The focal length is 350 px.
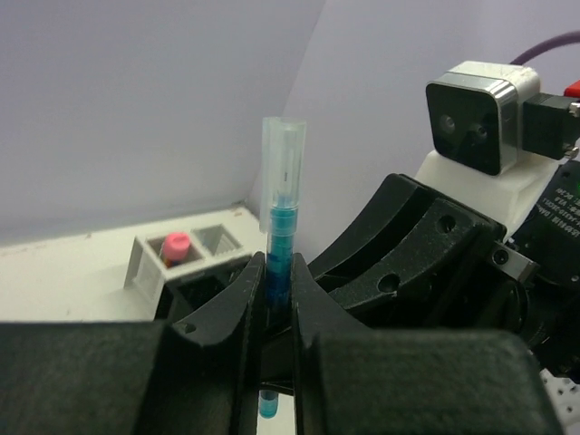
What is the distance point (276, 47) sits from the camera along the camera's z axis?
839 millimetres

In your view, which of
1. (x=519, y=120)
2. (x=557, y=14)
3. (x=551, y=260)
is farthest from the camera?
(x=557, y=14)

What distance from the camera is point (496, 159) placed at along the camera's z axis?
0.14 meters

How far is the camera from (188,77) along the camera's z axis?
0.72 meters

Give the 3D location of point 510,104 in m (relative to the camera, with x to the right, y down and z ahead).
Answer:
(0.081, -0.044, 0.132)

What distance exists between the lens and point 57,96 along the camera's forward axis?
22.77 inches

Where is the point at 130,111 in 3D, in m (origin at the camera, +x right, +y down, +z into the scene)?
(-0.321, -0.211, 0.683)

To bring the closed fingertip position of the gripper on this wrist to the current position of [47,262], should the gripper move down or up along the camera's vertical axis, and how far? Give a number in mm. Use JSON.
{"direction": "down", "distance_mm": 53}

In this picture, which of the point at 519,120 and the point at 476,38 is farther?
the point at 476,38

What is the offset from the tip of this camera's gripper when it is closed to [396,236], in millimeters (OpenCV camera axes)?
(54, -17, 12)

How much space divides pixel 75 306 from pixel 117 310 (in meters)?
0.07

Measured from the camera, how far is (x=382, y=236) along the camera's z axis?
159 mm

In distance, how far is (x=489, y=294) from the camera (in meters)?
0.14

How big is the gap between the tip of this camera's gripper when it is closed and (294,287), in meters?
0.04

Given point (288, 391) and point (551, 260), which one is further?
point (551, 260)

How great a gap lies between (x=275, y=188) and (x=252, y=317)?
0.136ft

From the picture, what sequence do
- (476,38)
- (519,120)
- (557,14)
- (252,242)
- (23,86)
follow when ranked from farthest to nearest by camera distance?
(252,242), (476,38), (557,14), (23,86), (519,120)

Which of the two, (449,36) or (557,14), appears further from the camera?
(449,36)

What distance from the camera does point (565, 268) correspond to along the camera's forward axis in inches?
7.03

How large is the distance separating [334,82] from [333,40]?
102mm

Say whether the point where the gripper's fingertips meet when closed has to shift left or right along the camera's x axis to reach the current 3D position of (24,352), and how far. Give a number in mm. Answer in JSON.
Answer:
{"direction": "left", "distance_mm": 17}

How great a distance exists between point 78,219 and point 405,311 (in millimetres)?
792

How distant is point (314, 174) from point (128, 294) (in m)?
0.54

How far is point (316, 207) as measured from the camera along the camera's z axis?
0.97m

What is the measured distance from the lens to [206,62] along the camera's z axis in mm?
731

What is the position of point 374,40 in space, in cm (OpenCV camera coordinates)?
(18.1, -41.1, 80.2)

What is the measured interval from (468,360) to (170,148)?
33.39 inches
